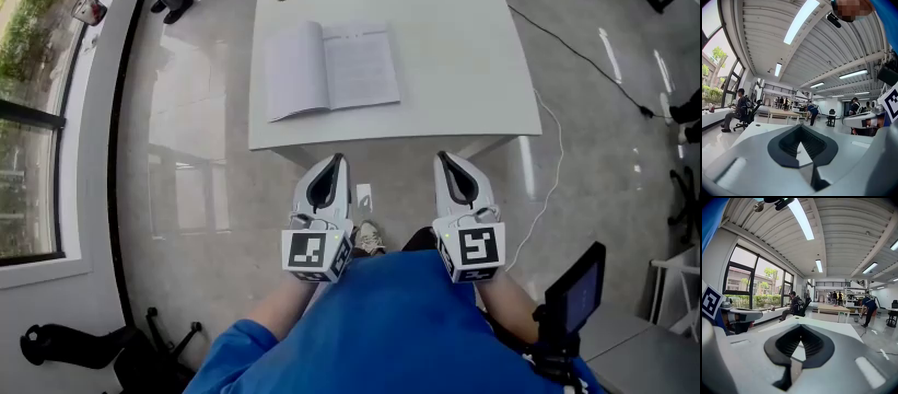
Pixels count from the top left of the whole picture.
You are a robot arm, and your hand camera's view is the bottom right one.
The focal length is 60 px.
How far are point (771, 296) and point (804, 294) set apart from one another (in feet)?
7.902

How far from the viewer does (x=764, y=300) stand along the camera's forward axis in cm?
230.0

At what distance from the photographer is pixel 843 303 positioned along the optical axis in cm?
368.4

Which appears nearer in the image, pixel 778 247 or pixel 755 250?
pixel 755 250

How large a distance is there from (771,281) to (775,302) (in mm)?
1117

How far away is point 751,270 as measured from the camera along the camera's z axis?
1605mm

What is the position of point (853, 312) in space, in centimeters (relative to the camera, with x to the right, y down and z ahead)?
(360.4, 110.2, 296.5)

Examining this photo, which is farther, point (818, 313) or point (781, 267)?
point (781, 267)

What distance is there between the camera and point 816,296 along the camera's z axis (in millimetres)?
5546

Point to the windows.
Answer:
[756,284]

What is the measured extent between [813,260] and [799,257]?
0.731 metres

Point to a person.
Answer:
(792,302)

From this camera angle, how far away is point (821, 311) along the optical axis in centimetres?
389.7

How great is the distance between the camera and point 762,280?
2153 millimetres

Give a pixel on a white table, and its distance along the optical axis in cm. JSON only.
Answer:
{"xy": [835, 327], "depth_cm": 52.8}

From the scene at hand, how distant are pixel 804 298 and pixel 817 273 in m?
2.200

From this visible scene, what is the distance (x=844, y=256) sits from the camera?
1.821 metres

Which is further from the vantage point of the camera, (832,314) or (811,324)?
(832,314)

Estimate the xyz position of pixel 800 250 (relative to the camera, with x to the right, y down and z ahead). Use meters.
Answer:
(0.016, -1.843, 1.964)

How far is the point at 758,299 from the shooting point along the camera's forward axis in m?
2.016
